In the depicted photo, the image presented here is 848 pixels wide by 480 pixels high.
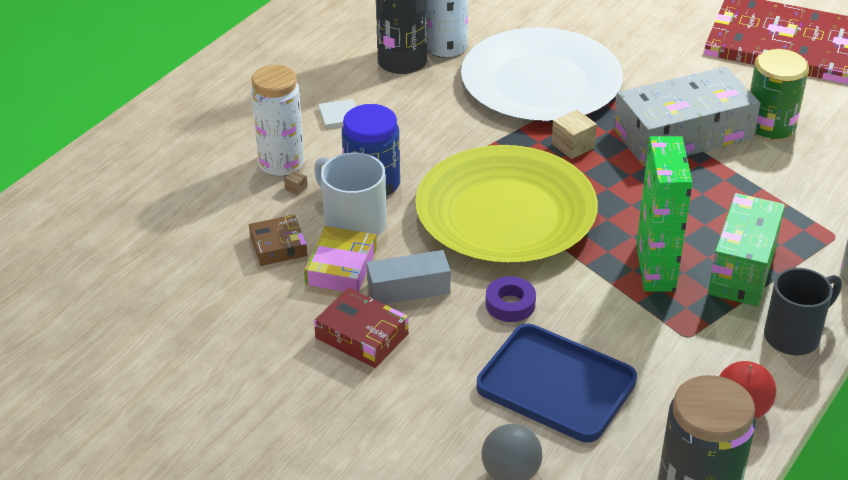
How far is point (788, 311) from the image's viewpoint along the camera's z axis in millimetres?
1671

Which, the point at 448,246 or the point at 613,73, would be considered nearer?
the point at 448,246

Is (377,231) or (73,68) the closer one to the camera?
(377,231)

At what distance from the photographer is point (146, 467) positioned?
5.208 feet

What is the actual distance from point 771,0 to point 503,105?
538 mm

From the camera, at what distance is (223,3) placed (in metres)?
3.643

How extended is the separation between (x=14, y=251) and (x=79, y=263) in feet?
0.303

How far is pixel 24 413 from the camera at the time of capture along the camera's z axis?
1648 millimetres

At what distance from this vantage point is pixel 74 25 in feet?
11.714

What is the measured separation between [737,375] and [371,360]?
16.72 inches

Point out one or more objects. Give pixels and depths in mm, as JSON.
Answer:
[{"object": "mug", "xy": [353, 204], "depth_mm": 1824}]

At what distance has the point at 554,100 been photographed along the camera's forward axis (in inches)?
82.36

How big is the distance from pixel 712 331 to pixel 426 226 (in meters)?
0.388

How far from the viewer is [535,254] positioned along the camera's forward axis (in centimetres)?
181.9

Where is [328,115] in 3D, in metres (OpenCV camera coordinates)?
(-0.138, -0.180, 2.061)

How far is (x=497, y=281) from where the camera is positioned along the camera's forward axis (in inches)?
70.17

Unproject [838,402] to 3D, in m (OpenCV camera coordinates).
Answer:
(0.760, 0.298, 2.614)

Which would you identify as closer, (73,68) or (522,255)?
(522,255)
